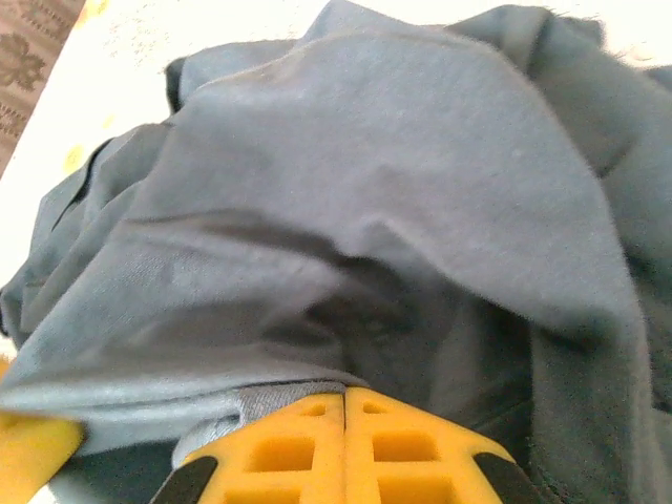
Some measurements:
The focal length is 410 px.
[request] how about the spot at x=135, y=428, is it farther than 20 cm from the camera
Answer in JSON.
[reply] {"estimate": false}
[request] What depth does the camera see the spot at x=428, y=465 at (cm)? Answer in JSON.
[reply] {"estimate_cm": 6.0}
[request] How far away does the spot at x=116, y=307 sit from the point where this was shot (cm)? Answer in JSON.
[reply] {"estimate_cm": 12.9}
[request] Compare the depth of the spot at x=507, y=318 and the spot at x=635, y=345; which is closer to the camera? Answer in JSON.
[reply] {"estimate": "spot at x=635, y=345"}
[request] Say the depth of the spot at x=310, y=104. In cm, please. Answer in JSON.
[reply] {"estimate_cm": 13.4}
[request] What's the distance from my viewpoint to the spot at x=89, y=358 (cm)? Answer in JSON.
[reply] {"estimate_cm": 12.1}
